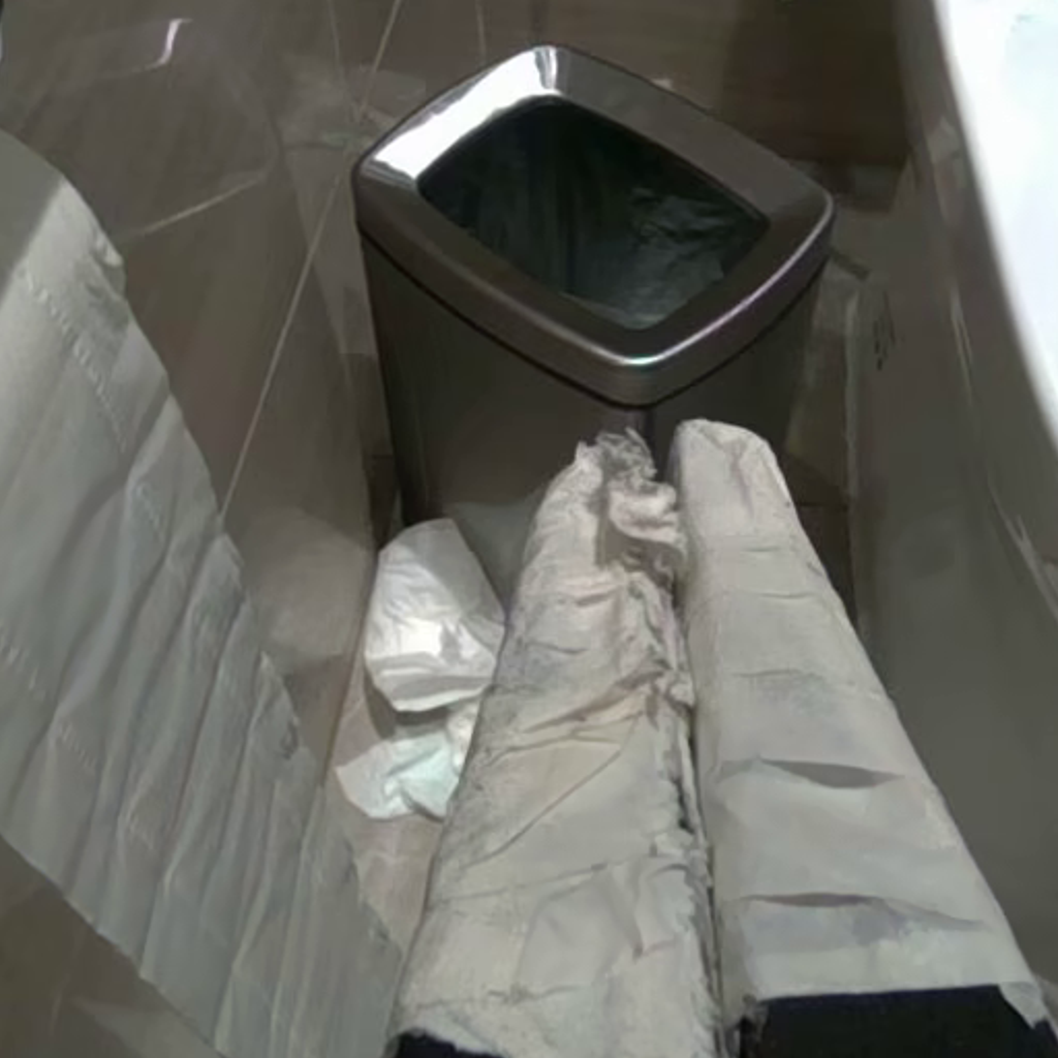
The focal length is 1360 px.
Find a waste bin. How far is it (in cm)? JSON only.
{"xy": [594, 242], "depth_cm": 79.6}
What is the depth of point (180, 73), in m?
0.511
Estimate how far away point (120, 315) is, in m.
0.262
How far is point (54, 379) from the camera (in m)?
0.237
